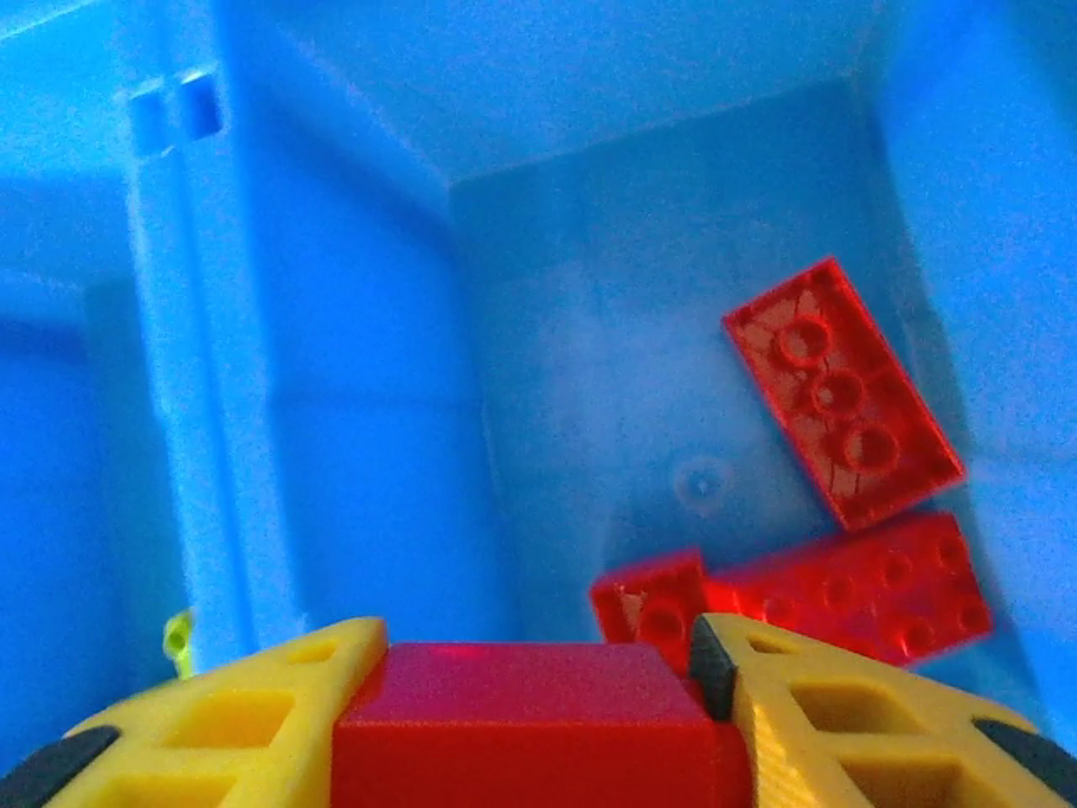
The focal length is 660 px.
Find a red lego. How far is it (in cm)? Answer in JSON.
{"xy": [865, 436], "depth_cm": 16.9}
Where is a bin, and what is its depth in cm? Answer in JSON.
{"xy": [372, 278], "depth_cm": 15.4}
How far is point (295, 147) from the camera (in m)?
0.131
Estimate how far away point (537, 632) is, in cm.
20.6
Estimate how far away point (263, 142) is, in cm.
12.1
